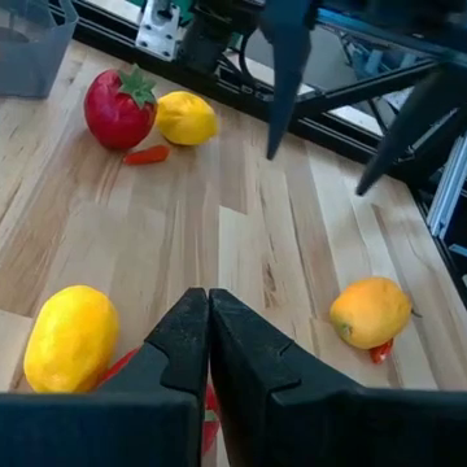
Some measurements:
Input: What's the actual width across the red round fruit at 119,103?
A. 0.034 m
B. 0.019 m
C. 0.063 m
Output: C
Input: How far is the yellow fruit at 73,337 from me, looking through this camera?
A. 0.077 m
B. 0.224 m
C. 0.131 m
Output: B
Input: How far is the red round fruit at 119,103 from where the picture was taken?
A. 0.367 m
B. 0.746 m
C. 0.180 m
Output: A
Input: What's the length of the vector from the red round fruit at 119,103 to the yellow fruit at 73,337?
A. 0.223 m
B. 0.130 m
Output: A
